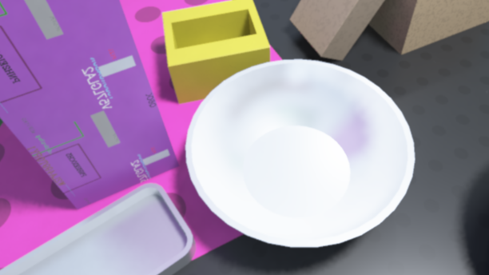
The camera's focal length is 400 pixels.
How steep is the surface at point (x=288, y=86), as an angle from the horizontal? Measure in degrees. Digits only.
57
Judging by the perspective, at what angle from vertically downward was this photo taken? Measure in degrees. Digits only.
36
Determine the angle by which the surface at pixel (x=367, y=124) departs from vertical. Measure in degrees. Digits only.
38
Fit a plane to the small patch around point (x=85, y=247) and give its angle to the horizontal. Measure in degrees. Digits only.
0
